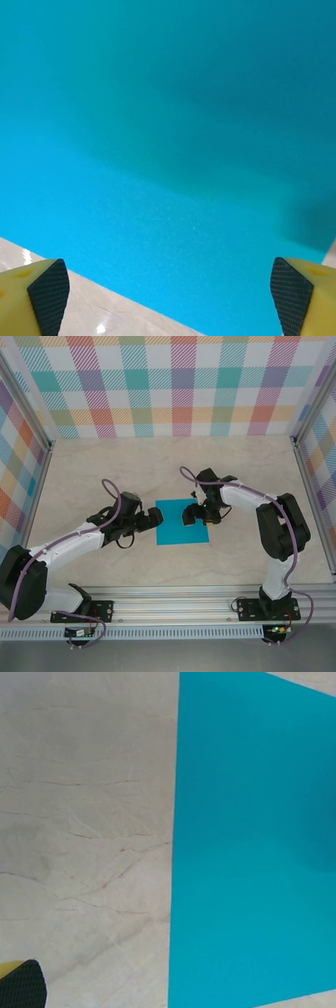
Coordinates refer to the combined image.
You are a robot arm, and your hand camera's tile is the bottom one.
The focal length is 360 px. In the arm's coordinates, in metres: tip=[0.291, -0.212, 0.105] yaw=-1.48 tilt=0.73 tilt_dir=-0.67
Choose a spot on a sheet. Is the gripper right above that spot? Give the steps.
Sheet: pixel (288, 842)
Going straight down, the gripper lands at: (117, 927)
Offset right in the image ≈ 0.103 m
Offset up in the image ≈ 0.042 m
Image right, in the arm's axes = (cos(yaw), sin(yaw)) = (cos(-1.48), sin(-1.48)) = (0.091, -0.996)
Image up, in the arm's axes = (-sin(yaw), cos(yaw)) = (0.996, 0.091)
Move = offset right · image right + offset up · image up = 0.103 · (0.091, -0.996) + 0.042 · (0.996, 0.091) = (0.051, -0.099) m
Goal = tip + move = (0.291, -0.212) + (0.051, -0.099) = (0.342, -0.311) m
Length of the move = √(0.051² + (-0.099)²) = 0.111 m
Lined up (within 0.02 m)? 0.111 ≥ 0.02, so no
